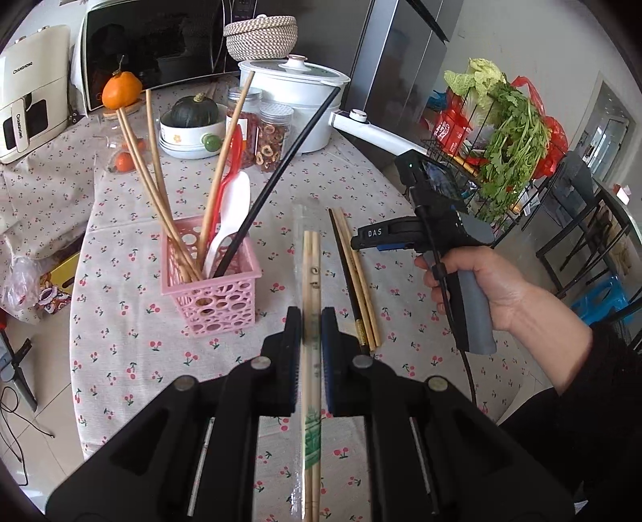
Input: Between the surface at (218, 375) and the surface at (299, 180), how far is it? Use cm. Tell me briefly.
Output: 34.5 centimeters or so.
Input: Estimate how far from the lens the surface at (299, 180) is. Use cm. Tell me briefly.
Output: About 43.4 centimeters from the camera.
Input: The surface at (425, 361) and the surface at (218, 375): which of them is farther from the lens? Tell me briefly.
Output: The surface at (425, 361), by depth.
Input: is the surface at (430, 307) behind the surface at (471, 139) depth-wise
Output: No.
Input: From this vantage point, how far off is the surface at (425, 310)? Use cm. Tell me briefly.
Output: 30.0 centimeters from the camera.
